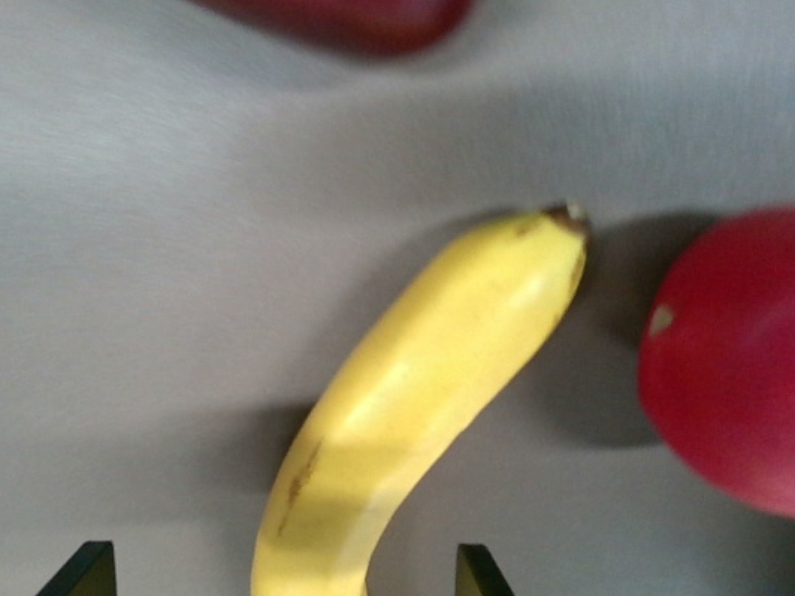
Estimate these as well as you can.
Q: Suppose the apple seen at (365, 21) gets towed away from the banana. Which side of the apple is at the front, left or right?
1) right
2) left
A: 2
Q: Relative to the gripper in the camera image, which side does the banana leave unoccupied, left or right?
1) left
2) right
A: 1
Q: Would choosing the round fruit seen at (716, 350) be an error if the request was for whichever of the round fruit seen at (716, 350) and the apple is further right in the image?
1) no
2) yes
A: 1
